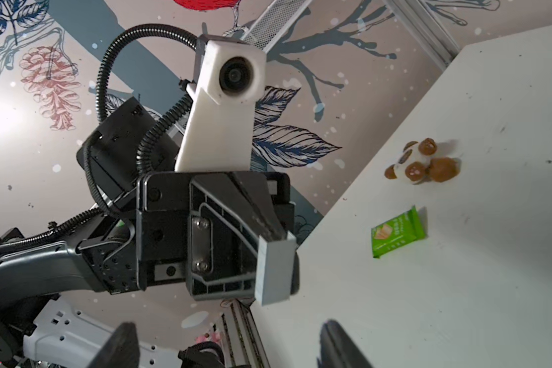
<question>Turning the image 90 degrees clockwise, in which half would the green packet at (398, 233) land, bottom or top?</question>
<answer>Bottom</answer>
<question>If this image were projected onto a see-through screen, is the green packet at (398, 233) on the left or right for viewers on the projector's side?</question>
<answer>Right</answer>
